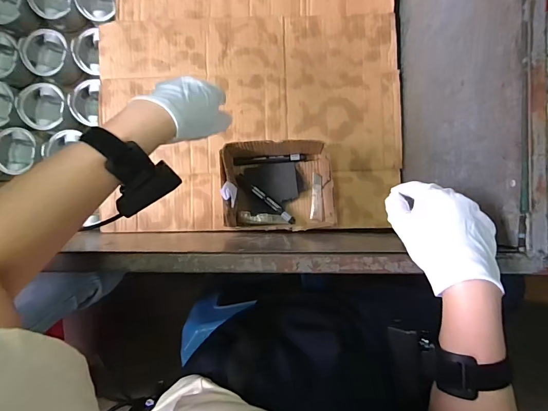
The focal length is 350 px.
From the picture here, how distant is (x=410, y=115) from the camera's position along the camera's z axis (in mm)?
701

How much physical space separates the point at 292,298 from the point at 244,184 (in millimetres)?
283

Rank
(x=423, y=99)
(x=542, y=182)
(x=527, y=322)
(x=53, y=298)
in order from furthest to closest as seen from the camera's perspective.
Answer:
(x=527, y=322) → (x=423, y=99) → (x=53, y=298) → (x=542, y=182)

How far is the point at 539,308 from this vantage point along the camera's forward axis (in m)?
1.121

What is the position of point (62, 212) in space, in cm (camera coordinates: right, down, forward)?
(-17.6, 0.6, 29.2)

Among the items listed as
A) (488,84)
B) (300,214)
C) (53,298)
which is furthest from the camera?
(300,214)

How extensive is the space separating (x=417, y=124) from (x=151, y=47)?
568 mm

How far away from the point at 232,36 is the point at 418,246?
60.3 cm

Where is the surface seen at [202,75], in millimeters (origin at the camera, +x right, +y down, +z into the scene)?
(-151, -275, 741)

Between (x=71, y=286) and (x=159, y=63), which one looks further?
(x=159, y=63)

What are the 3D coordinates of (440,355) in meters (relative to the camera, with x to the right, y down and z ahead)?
(0.149, 0.134, 0.313)

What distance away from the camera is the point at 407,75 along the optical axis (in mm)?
712

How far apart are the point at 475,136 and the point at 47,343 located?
49.9 cm

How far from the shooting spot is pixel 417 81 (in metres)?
0.666

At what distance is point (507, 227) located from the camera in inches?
15.00

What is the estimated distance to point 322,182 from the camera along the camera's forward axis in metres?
0.725

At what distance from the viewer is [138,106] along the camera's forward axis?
1.098 ft

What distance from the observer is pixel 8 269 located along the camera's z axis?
26.7cm

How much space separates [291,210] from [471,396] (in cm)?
48.1

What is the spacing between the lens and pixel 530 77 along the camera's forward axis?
0.357m

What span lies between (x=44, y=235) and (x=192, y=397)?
0.213m

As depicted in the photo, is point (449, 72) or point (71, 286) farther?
point (71, 286)

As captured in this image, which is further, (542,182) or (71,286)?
(71,286)
